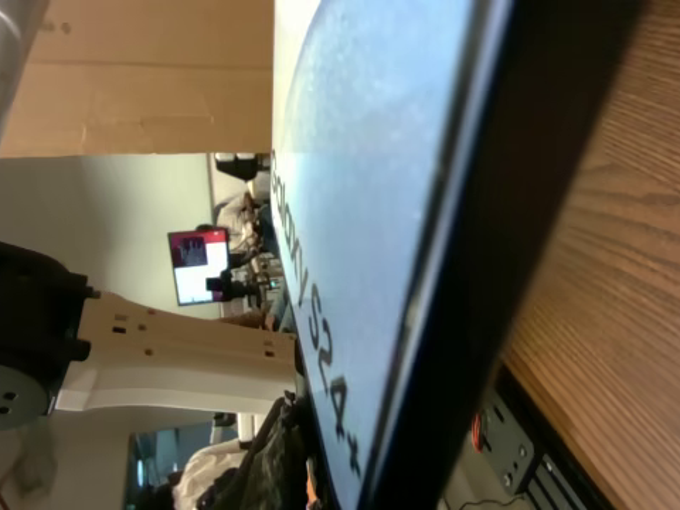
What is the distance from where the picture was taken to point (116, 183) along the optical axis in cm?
361.0

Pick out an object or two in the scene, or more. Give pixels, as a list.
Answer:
- phone screen (359, 213)

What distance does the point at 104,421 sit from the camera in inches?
155.35

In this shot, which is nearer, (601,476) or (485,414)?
(601,476)

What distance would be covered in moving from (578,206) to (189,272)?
267.0 cm

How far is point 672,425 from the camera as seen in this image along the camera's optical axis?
0.265 m

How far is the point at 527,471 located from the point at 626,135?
255 mm

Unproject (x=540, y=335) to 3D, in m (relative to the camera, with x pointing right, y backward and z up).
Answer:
(0.158, -0.366, -0.063)

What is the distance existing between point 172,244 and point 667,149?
9.066 feet

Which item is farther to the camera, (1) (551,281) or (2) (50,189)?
(2) (50,189)

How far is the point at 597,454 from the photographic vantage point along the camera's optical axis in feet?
1.049

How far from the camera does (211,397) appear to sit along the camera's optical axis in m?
0.313

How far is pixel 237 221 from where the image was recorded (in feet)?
13.250

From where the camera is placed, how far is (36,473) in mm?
3823

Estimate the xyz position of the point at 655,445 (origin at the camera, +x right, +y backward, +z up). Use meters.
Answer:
(0.187, -0.276, -0.113)

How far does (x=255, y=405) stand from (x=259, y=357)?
0.119ft

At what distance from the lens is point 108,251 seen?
3.763 meters

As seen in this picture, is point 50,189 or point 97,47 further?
point 50,189
